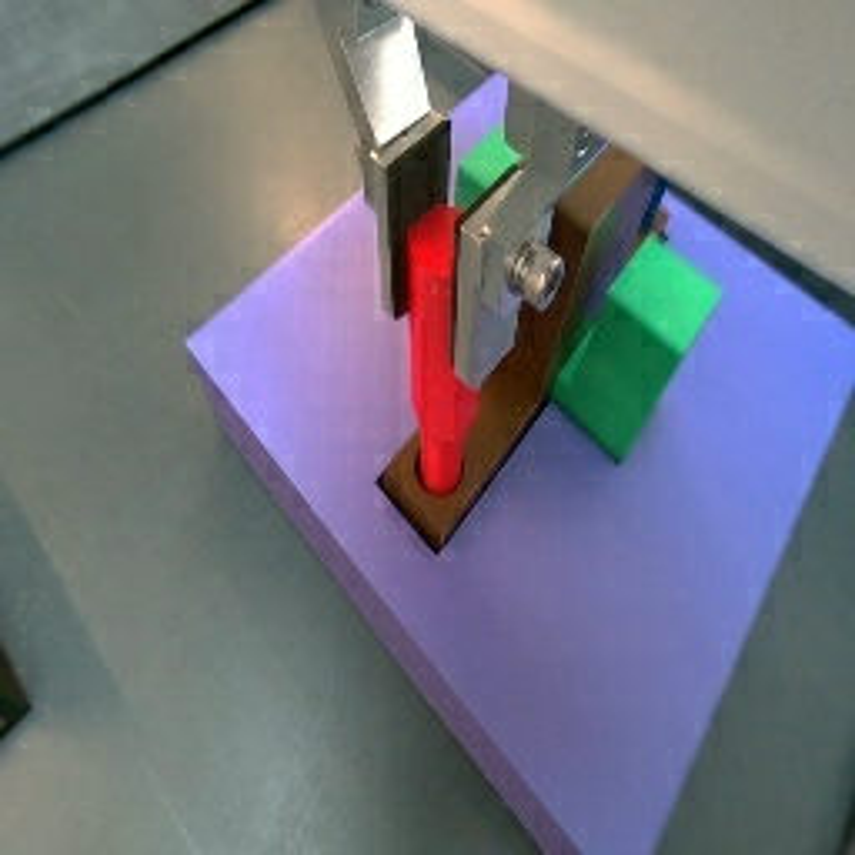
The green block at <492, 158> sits 20.5 cm from the camera.
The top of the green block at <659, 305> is 10.8 cm above the table.
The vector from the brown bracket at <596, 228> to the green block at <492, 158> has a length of 6.5 cm.
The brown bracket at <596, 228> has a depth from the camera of 15.7 cm.
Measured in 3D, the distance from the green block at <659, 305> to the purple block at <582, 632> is 9.1 cm.
